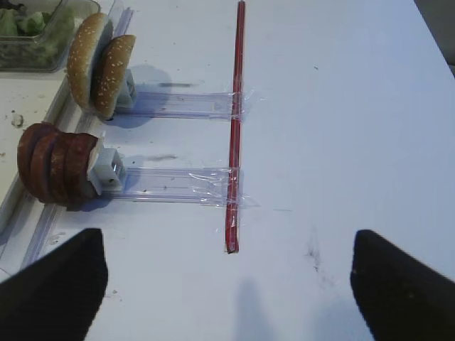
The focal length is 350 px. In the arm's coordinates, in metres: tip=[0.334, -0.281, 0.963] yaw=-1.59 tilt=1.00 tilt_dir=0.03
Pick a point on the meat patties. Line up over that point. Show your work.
Meat patties: pixel (57, 164)
Where the gripper would land: (245, 337)
Offset right in the image ≈ -0.146 m
Offset up in the image ≈ 0.117 m
Image right, in the arm's axes = (cos(yaw), sin(yaw)) = (cos(-1.59), sin(-1.59)) = (-0.019, -1.000)
Image up, in the arm's axes = (-sin(yaw), cos(yaw)) = (1.000, -0.019)
Move = offset right × image right + offset up × image up = -0.146 × (-0.019, -1.000) + 0.117 × (1.000, -0.019) = (0.120, 0.144) m
New position = tip + move = (0.334, -0.281) + (0.120, 0.144) = (0.454, -0.137) m
Distance to move = √(0.120² + 0.144²) = 0.187 m
Lined up to begin with (within 0.02 m)? 0.187 ≥ 0.02, so no
